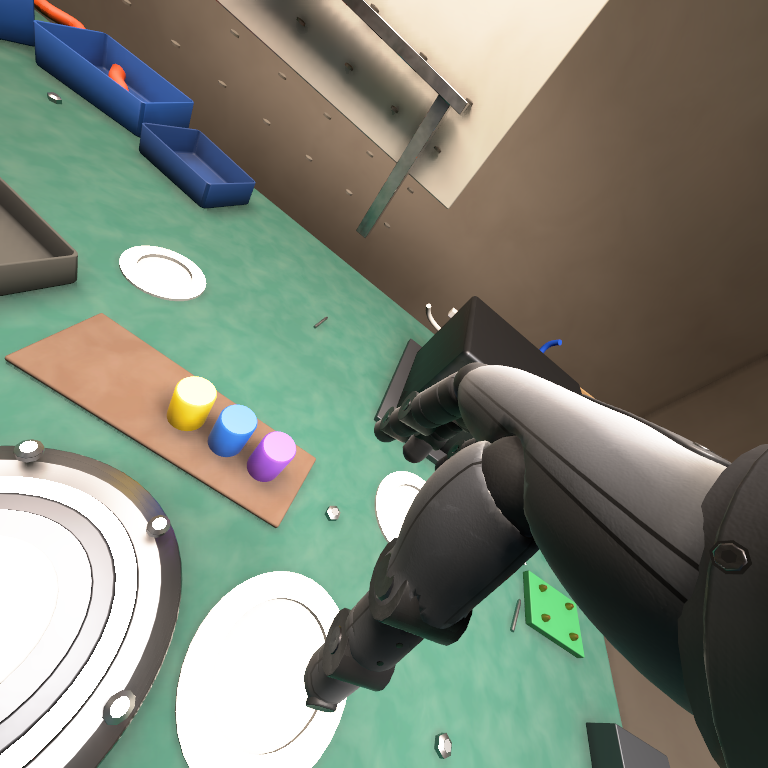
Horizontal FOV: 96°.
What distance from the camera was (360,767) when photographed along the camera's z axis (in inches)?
13.93

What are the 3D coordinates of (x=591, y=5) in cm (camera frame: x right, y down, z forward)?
(47.0, -85.8, 77.7)

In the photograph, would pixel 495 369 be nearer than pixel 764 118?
Yes

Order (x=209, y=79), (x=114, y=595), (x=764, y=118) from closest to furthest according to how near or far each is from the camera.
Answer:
(x=114, y=595)
(x=764, y=118)
(x=209, y=79)

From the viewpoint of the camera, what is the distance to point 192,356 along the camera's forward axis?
0.519 m

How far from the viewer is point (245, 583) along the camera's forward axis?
1.263 ft

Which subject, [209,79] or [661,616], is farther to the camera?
[209,79]

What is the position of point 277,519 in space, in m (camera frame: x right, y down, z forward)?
(-0.137, 0.175, 0.442)

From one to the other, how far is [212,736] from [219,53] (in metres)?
2.690

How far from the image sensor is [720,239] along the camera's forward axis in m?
1.731

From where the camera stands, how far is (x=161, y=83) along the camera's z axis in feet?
2.719

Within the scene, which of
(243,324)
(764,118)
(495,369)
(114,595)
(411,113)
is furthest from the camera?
(764,118)

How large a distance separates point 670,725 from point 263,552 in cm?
200.6

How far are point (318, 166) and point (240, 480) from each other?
6.991ft

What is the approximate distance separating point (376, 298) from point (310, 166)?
5.162 feet

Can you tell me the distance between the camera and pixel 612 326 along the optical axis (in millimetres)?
2107

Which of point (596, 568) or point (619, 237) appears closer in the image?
point (596, 568)

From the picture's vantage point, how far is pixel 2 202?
471 mm

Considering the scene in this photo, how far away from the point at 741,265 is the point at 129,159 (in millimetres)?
2599

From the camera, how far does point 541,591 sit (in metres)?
0.631

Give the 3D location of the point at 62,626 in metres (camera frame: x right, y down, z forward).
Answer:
(-0.249, 0.188, 0.265)

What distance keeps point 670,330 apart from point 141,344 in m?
2.577

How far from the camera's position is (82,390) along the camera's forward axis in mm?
400
